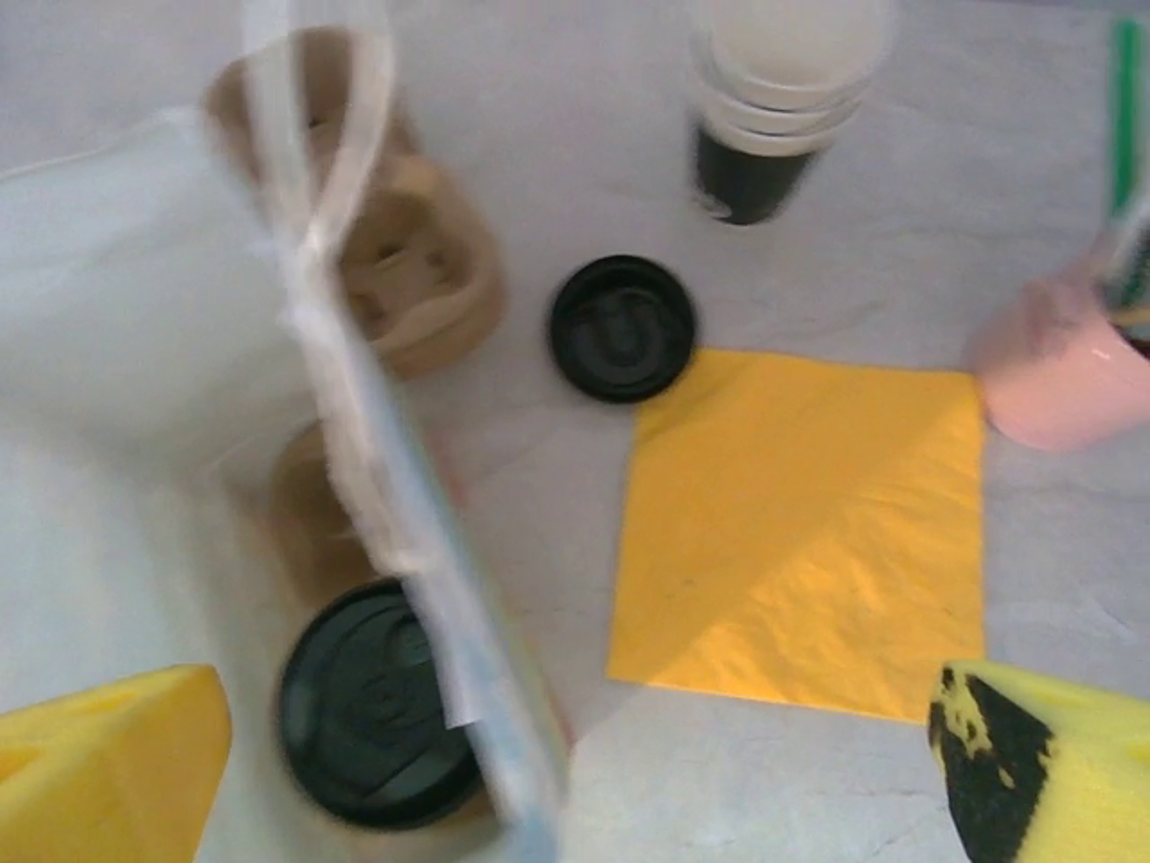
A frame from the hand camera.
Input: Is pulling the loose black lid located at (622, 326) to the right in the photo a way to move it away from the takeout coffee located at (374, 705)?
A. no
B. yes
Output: B. yes
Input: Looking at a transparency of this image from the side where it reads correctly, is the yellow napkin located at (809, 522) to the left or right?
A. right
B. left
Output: A. right
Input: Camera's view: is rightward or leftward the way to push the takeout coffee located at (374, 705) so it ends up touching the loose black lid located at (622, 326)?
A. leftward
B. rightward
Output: B. rightward
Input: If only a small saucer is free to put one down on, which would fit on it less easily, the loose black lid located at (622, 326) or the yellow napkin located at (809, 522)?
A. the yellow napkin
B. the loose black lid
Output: A. the yellow napkin
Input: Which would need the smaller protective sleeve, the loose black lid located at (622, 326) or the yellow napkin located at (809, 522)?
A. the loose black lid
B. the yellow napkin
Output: A. the loose black lid
